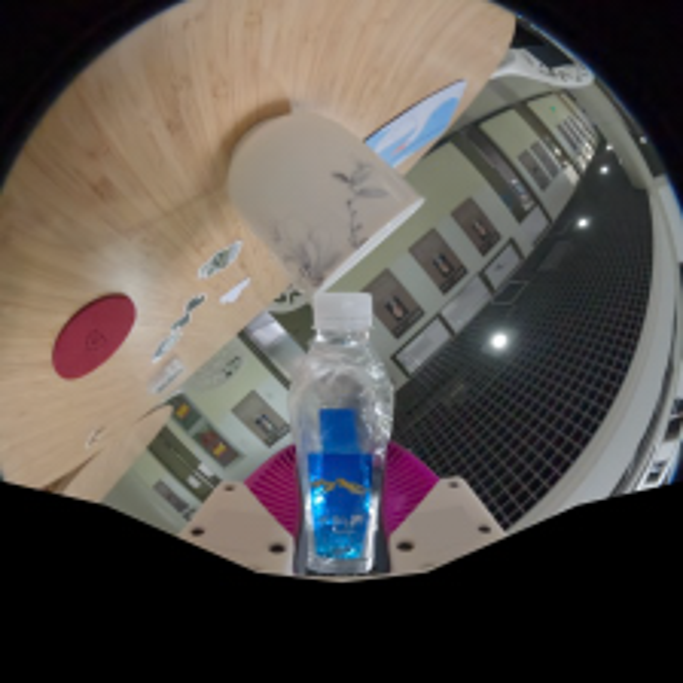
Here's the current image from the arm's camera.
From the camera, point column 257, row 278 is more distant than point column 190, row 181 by 0.39 m.
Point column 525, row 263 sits 3.43 m from the camera.
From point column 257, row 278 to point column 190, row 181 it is 0.39 m.
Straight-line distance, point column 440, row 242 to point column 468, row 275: 0.68 m.
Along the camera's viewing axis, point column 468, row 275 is 3.77 m out.
